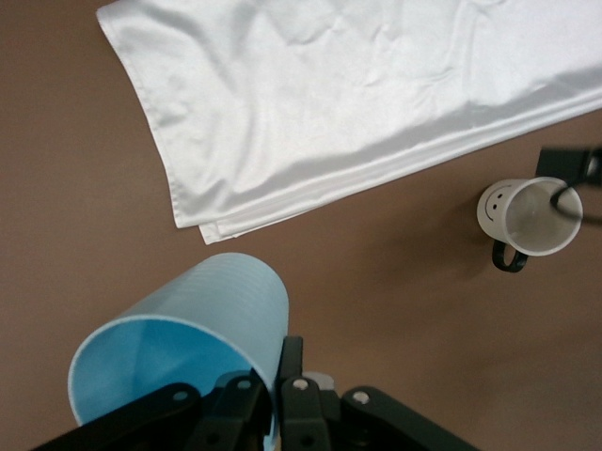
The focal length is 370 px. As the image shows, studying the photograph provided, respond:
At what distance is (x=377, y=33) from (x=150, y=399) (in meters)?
0.519

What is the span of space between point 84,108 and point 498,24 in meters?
0.585

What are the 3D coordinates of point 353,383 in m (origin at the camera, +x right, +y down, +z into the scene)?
(0.077, 0.243, 0.571)

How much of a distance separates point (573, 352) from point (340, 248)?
0.391m

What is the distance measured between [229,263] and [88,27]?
51.9 centimetres

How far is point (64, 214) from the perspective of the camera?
1.796 ft

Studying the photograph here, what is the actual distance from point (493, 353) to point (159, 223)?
0.545m

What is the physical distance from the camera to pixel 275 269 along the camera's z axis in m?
0.547

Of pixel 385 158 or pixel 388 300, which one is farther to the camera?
pixel 388 300

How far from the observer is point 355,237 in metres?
0.535

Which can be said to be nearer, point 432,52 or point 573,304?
point 432,52

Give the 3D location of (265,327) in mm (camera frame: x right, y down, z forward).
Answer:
(-15, 38, 140)

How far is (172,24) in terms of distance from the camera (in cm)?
49.2

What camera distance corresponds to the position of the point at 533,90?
489 millimetres

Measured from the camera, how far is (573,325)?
0.544 meters

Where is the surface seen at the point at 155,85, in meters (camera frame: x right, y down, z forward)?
(-0.209, -0.202, 0.510)

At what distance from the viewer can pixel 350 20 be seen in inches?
19.25

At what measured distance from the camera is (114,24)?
487mm

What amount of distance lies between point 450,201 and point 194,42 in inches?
16.59

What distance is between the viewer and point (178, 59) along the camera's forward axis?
0.502 metres
